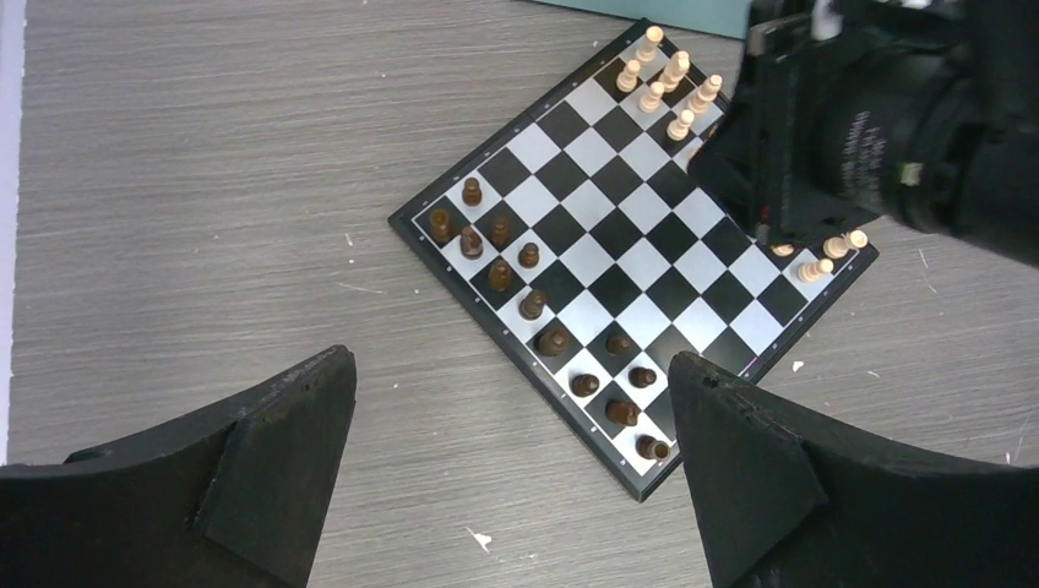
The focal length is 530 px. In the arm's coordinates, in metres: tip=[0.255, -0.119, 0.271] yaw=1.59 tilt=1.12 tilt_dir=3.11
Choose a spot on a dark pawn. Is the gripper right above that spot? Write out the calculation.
Dark pawn: pixel (640, 376)
Going straight down, the gripper lands at: (482, 402)
Gap right in the picture ~ 0.111 m
Gap up in the picture ~ 0.017 m
Picture right, in the arm's axes = (cos(yaw), sin(yaw)) = (cos(1.59), sin(1.59)) = (-0.019, 1.000)
Picture up, in the arm's axes = (-sin(yaw), cos(yaw)) = (-1.000, -0.019)
Move = gap right * picture right + gap up * picture up = 0.111 * (-0.019, 1.000) + 0.017 * (-1.000, -0.019) = (-0.019, 0.111) m
Target = tip + move = (0.255, -0.119) + (-0.019, 0.111) = (0.236, -0.008) m
Length of the move = sqrt((-0.019)**2 + 0.111**2) = 0.113 m
Lined up (within 0.02 m)? 0.113 >= 0.02, so no
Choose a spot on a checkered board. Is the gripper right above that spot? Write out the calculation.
Checkered board: pixel (651, 272)
Going straight down, the gripper lands at: (482, 402)
Gap right in the picture ~ 0.128 m
Gap up in the picture ~ 0.098 m
Picture right, in the arm's axes = (cos(yaw), sin(yaw)) = (cos(1.59), sin(1.59)) = (-0.019, 1.000)
Picture up, in the arm's axes = (-sin(yaw), cos(yaw)) = (-1.000, -0.019)
Move = gap right * picture right + gap up * picture up = 0.128 * (-0.019, 1.000) + 0.098 * (-1.000, -0.019) = (-0.100, 0.126) m
Target = tip + move = (0.255, -0.119) + (-0.100, 0.126) = (0.155, 0.007) m
Length of the move = sqrt((-0.100)**2 + 0.126**2) = 0.161 m
Lined up (within 0.02 m)? 0.161 >= 0.02, so no
